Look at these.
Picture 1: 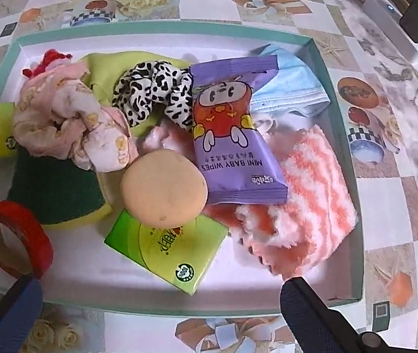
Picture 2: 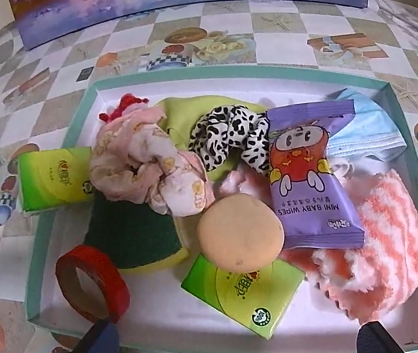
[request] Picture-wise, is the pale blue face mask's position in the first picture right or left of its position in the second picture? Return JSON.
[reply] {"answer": "left"}
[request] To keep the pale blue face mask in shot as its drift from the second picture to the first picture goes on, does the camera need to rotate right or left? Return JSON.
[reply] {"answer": "left"}
